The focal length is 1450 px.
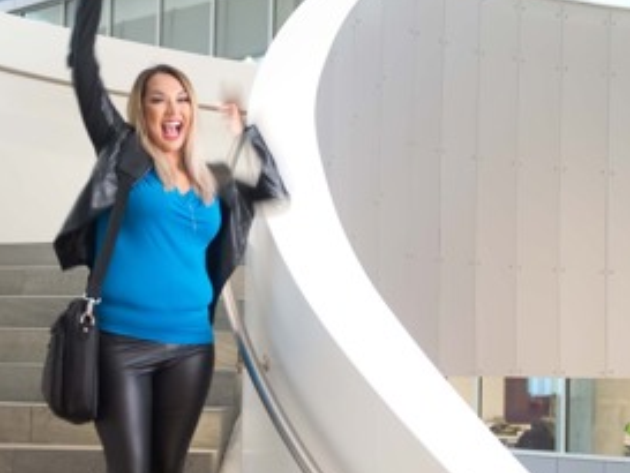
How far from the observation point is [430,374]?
11.3 feet

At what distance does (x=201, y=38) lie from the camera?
18.8m

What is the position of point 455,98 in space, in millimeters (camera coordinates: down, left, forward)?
(-843, -856, 8879)

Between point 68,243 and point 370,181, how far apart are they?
4.46 meters

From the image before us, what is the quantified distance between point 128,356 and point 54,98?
202 inches

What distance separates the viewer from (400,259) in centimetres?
854

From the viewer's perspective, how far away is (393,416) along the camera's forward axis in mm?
3244

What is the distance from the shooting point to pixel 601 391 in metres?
14.5

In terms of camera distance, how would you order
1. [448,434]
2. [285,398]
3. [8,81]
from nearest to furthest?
[448,434]
[285,398]
[8,81]

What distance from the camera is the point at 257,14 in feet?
59.2

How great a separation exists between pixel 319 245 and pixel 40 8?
62.2 ft

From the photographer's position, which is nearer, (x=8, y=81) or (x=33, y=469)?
(x=33, y=469)

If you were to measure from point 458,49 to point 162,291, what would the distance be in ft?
17.7

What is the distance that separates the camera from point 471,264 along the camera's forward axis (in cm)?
906

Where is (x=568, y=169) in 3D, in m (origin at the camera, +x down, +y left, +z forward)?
(-0.43, -1.65, 9.50)

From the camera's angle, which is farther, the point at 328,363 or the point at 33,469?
the point at 33,469

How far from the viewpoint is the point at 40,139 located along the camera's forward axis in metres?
8.50

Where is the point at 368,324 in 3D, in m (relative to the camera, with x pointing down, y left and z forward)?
(0.22, -0.13, 3.63)

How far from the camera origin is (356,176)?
26.3 feet

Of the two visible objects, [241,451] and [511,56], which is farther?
[511,56]

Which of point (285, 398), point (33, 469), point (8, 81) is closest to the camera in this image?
point (285, 398)

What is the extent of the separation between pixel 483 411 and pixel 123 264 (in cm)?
1181

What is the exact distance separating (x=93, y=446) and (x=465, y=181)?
4.41 metres
